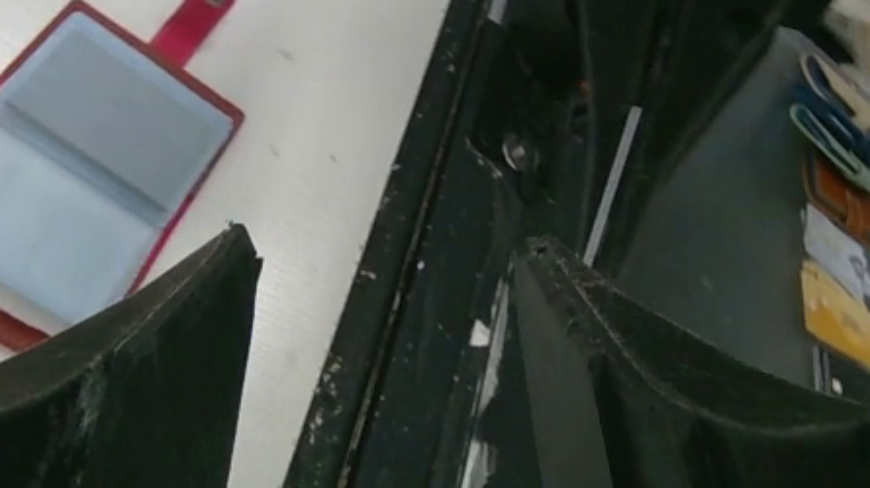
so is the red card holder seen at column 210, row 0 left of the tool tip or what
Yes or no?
Yes
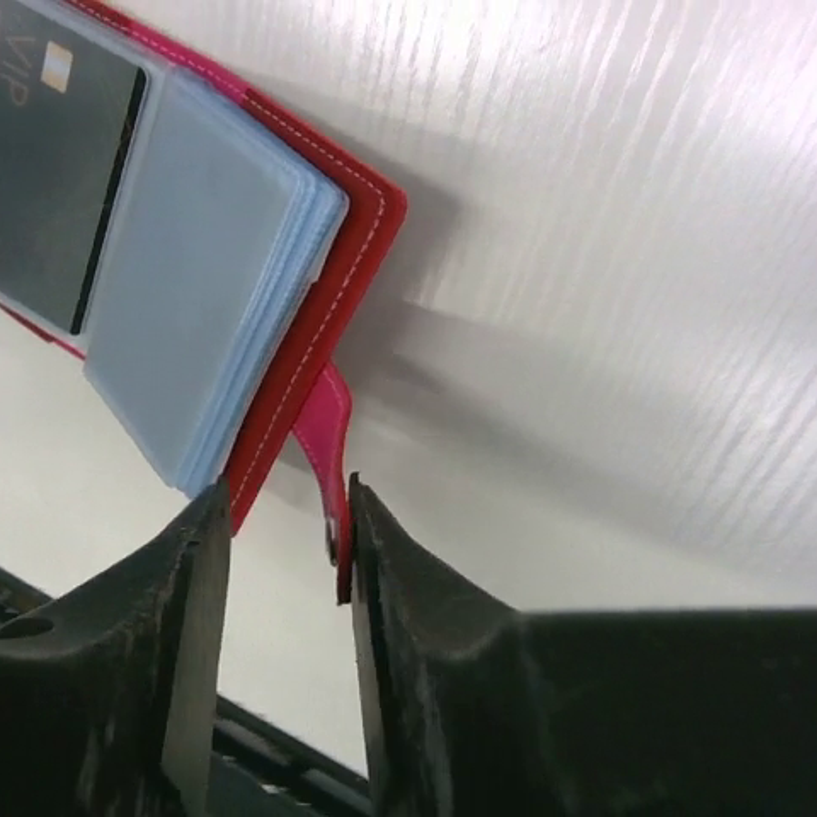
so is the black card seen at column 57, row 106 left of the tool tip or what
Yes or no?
Yes
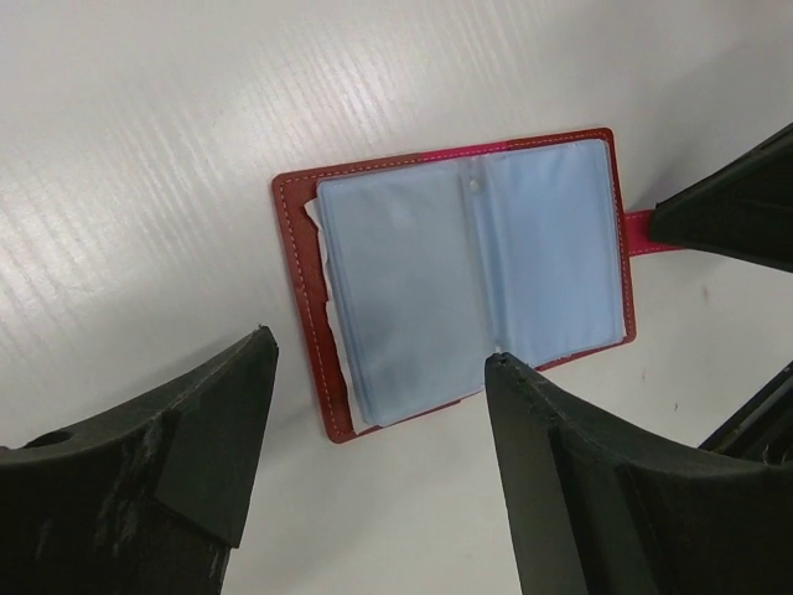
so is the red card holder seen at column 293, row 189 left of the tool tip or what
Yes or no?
Yes
